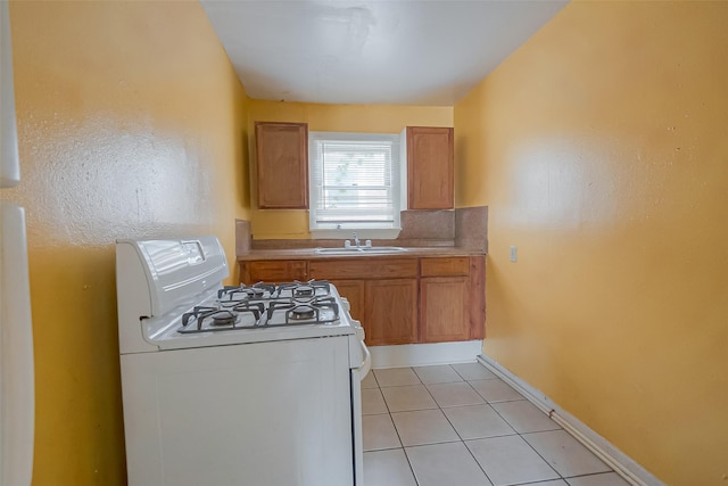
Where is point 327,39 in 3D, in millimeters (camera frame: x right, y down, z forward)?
(-235, -1294, 2111)

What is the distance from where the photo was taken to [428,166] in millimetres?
2994

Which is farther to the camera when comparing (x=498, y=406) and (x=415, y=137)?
(x=415, y=137)

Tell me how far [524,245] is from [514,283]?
0.99 feet

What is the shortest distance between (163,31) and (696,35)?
2008 mm

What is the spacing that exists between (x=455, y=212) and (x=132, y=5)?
282 cm

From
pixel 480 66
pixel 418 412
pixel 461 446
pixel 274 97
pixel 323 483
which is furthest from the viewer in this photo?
pixel 274 97

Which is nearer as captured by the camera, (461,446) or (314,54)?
(461,446)

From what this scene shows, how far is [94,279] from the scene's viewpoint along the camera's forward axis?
93 cm

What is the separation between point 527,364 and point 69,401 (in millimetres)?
2327

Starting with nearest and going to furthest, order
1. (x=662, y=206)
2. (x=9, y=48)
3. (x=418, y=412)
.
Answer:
(x=9, y=48), (x=662, y=206), (x=418, y=412)

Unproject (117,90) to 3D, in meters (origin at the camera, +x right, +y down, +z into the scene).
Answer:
(-0.75, -0.46, 1.01)

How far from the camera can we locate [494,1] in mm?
1788

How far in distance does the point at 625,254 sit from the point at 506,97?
4.73ft

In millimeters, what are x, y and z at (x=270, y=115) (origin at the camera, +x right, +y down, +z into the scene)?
(-876, -1189, 3102)

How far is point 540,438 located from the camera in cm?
177

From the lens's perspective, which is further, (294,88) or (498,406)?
(294,88)

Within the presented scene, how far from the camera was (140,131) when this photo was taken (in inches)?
44.3

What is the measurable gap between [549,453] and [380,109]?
9.68 ft

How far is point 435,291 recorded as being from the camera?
2.71 meters

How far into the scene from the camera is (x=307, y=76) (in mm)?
2613

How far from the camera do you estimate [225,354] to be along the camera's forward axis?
3.07 feet

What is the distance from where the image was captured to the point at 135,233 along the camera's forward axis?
1088 mm
